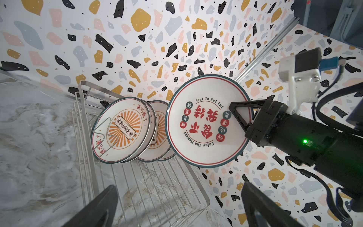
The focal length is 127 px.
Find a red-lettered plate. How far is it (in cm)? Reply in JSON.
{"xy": [204, 121], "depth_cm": 29.8}
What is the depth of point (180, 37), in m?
0.50
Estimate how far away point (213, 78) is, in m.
0.29
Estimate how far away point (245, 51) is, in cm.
73.1
